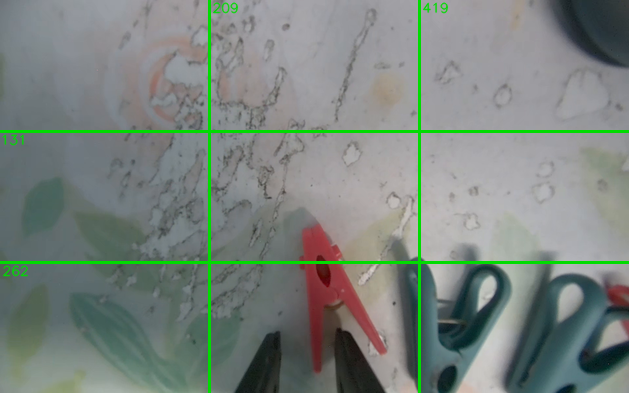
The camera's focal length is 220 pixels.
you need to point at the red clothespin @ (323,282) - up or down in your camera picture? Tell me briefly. Camera frame says up.
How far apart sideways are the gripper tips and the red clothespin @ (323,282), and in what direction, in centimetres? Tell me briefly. It comes to 0.6 cm to the right.
